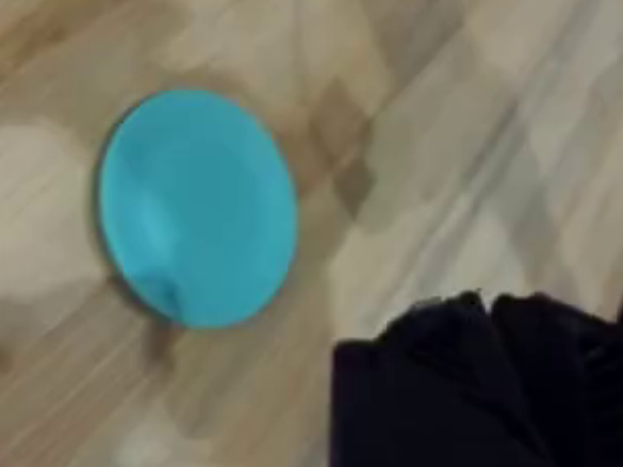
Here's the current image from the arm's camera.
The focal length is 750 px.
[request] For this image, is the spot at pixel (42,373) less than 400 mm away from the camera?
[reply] yep
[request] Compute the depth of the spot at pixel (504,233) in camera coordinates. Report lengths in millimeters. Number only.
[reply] 564
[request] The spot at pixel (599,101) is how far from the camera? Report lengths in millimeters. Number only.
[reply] 707
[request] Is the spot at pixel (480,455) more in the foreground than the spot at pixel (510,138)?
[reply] yep
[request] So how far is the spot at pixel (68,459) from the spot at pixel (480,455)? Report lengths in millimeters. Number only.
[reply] 221
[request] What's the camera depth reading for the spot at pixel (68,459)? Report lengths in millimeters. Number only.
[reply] 306
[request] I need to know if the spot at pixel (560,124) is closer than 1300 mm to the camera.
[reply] yep
